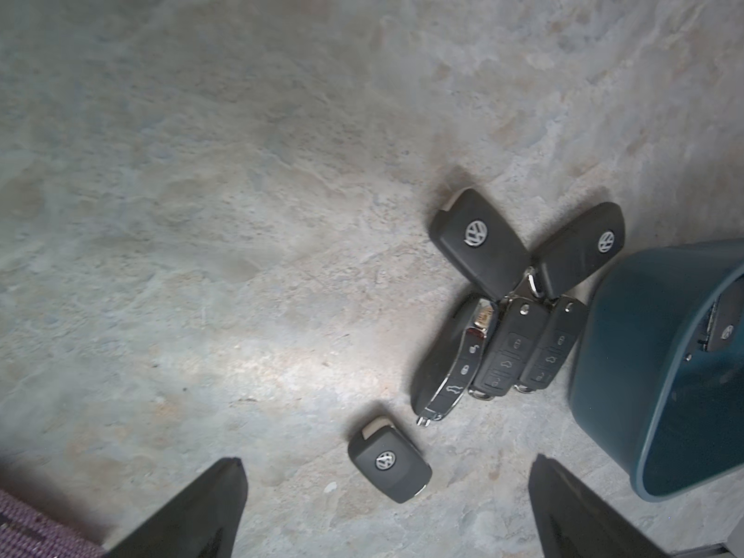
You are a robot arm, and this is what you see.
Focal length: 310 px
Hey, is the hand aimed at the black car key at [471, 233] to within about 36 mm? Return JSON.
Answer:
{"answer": false}
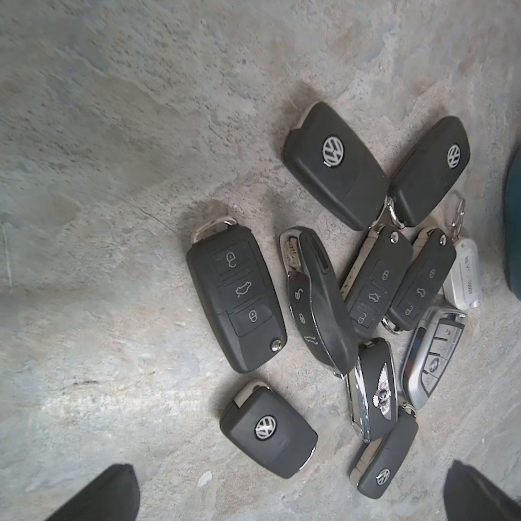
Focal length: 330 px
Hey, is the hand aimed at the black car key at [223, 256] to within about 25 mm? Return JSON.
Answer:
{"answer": false}
